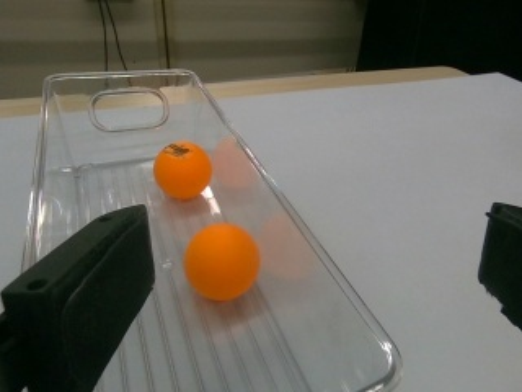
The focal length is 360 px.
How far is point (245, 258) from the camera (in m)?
0.183
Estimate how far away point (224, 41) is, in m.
1.499
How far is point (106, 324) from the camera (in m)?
0.070
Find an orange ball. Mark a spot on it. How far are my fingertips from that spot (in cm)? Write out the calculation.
Where the fingertips would meet: pixel (310, 219), depth ≈ 11.4 cm
Orange ball: pixel (221, 253), depth ≈ 18.0 cm
Forward = object depth − fingertip depth = 18.0 − 11.4 = 6.6 cm
Right of the fingertips ≈ -4.0 cm
Down from the fingertips ≈ 2.2 cm
Straight-line distance = √(forward² + right² + down²) = √(6.6² + (-4.0)² + 2.2²) = 8.0 cm
